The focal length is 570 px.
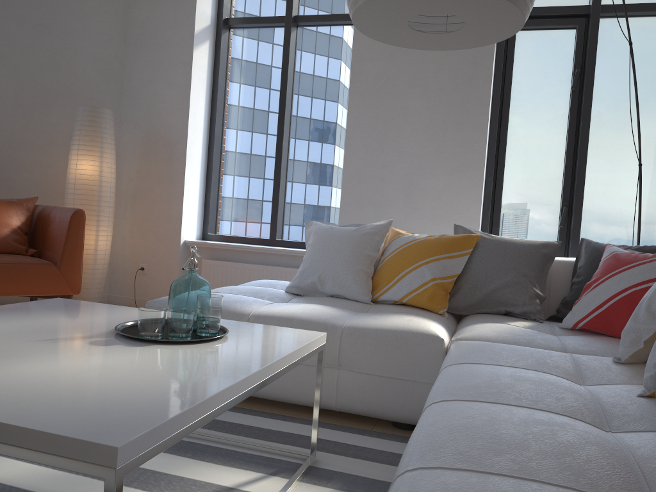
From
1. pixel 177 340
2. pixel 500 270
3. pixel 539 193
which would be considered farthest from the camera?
pixel 539 193

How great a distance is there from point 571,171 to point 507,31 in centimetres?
258

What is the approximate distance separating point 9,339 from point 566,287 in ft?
8.03

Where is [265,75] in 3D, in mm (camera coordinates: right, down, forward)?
(-531, -1445, 4826)

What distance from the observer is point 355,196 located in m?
4.14

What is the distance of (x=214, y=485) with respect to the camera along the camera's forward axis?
1674 millimetres

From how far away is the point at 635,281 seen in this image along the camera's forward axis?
2279 mm

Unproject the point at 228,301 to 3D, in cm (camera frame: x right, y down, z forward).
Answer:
(-45, 25, 256)

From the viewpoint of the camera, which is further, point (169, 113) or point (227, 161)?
point (227, 161)

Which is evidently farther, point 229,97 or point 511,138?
point 229,97

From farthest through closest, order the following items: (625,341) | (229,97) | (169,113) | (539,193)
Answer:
(229,97)
(169,113)
(539,193)
(625,341)

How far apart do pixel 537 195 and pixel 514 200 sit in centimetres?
16

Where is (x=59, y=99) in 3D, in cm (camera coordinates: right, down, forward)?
(-212, -115, 448)

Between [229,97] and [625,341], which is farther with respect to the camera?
[229,97]

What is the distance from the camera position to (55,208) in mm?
3762

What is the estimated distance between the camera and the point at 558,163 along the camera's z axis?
4.17 m

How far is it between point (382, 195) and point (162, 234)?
182 cm

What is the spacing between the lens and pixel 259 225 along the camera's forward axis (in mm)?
4857

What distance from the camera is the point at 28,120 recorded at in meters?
4.39

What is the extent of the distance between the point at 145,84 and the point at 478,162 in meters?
2.73

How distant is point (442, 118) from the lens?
13.0 ft

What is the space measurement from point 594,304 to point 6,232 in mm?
3331

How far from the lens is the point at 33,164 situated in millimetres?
4427
